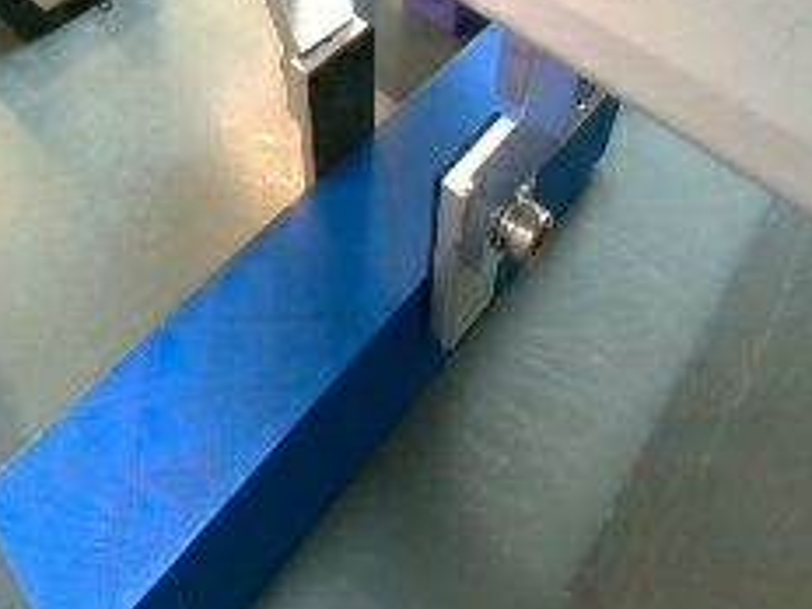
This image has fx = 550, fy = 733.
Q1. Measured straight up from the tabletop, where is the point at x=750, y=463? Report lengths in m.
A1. 0.026 meters

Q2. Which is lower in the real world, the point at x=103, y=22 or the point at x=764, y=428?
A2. the point at x=103, y=22

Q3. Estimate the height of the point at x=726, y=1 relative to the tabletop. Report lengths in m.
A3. 0.107 meters

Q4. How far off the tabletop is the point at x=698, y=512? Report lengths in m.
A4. 0.023 meters

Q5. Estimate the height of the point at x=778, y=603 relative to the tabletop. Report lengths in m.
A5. 0.028 meters

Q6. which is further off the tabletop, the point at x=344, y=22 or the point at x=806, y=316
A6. the point at x=344, y=22

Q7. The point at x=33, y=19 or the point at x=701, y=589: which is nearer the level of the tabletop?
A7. the point at x=33, y=19

